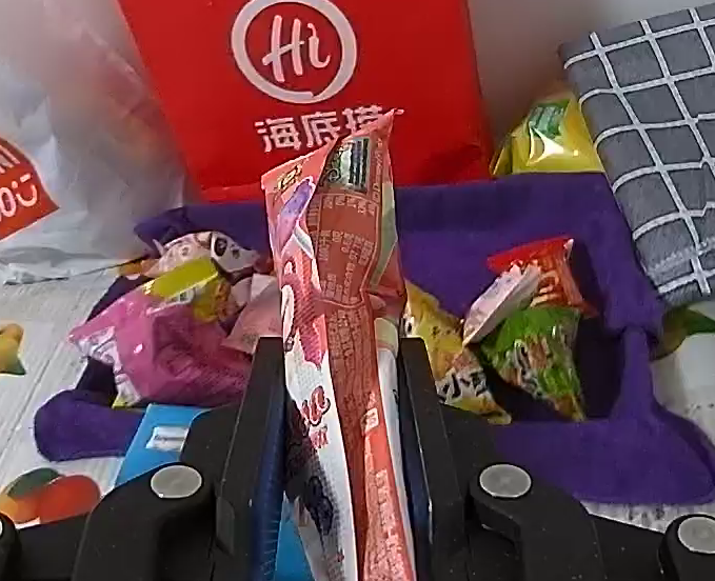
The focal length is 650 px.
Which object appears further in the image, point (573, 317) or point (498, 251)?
point (498, 251)

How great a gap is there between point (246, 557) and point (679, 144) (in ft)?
1.365

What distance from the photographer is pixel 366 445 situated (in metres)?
0.096

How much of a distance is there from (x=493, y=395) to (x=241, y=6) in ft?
0.929

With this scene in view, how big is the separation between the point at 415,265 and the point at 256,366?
0.342 metres

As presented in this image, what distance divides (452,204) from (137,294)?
22.3 cm

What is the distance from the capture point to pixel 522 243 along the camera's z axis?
42.8 centimetres

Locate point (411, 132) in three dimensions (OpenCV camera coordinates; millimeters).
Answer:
(37, -108, 435)

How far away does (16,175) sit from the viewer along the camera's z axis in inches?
18.22

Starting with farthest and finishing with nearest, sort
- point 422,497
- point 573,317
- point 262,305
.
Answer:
1. point 262,305
2. point 573,317
3. point 422,497

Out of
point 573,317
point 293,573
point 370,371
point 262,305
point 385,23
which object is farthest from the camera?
point 262,305

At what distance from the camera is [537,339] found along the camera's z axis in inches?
11.80

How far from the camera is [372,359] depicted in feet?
0.345

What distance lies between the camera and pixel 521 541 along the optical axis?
72mm

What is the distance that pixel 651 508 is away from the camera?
281 mm

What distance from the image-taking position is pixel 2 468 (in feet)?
1.272

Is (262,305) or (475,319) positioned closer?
(475,319)

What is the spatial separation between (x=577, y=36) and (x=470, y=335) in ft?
0.964

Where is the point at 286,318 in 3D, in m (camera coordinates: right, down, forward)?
(-0.012, 0.005, 0.110)

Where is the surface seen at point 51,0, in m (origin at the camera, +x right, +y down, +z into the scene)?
(-0.238, -0.216, 0.422)

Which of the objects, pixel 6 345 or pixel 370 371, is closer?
pixel 370 371

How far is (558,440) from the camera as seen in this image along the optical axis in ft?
0.946

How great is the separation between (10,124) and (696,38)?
0.521m
